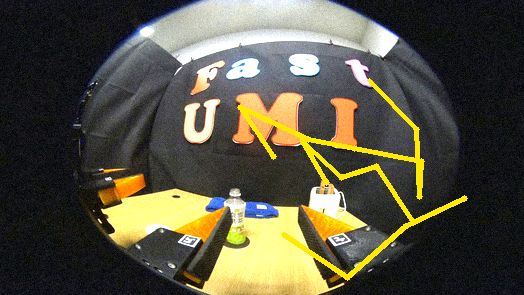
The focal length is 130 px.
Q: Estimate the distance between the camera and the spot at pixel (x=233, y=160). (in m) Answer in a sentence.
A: It's roughly 0.598 meters from the lens.
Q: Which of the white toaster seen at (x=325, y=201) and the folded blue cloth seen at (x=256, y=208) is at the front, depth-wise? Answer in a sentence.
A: It's the white toaster.
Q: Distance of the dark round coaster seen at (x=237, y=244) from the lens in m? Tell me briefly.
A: Close to 0.266 meters.
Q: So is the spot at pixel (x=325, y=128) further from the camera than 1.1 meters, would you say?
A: No
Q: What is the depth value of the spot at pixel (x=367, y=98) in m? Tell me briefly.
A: Maybe 0.469 meters.
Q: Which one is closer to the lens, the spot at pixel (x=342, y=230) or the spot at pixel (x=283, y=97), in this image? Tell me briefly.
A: Closer: the spot at pixel (x=342, y=230)
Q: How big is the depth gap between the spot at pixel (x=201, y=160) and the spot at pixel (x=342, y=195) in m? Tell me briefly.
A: Around 0.145 meters deeper.
